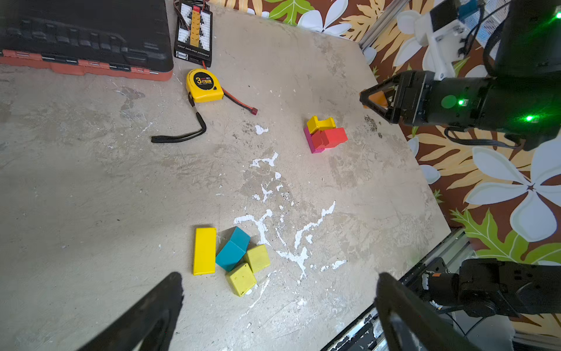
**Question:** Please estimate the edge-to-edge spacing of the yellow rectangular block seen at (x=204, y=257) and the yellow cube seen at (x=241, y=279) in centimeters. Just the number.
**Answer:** 1.7

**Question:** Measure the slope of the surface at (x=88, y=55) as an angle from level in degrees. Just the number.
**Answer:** 75

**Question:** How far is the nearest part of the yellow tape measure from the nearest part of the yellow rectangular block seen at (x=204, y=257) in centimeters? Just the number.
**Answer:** 20.7

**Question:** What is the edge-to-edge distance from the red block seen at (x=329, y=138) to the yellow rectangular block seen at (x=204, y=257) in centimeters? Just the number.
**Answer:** 25.9

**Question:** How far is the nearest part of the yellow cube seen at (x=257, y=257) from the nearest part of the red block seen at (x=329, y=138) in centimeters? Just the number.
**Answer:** 22.7

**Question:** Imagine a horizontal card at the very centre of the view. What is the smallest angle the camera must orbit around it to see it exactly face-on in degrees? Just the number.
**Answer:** 35

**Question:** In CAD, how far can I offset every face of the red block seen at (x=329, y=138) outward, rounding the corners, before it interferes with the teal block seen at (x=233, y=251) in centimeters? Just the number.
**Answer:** 22.9

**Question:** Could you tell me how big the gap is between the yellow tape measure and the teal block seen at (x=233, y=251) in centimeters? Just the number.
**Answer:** 21.9

